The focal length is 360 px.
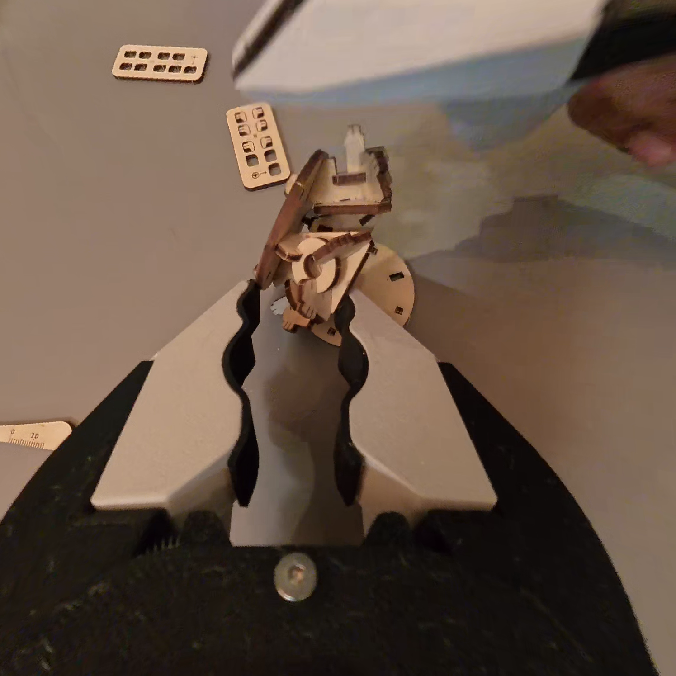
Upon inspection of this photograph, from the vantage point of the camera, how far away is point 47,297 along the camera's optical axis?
159mm

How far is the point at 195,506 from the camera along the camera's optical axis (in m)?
0.063

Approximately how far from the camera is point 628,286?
0.176 metres

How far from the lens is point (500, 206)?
0.185 m

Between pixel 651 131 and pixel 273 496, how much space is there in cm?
16.7

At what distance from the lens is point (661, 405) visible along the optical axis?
0.162m

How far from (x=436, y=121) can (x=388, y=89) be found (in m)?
0.151

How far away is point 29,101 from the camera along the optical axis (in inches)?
7.50

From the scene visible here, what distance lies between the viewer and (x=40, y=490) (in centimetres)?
6.0

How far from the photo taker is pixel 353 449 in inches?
2.91

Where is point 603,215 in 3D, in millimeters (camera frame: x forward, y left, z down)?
(186, -124, -59)

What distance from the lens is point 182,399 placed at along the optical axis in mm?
81

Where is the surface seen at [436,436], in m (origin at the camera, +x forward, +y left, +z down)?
(0.079, -0.019, 0.020)

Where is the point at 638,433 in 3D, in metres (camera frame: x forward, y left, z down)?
(0.158, -0.116, 0.037)

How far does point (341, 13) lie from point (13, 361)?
185 millimetres
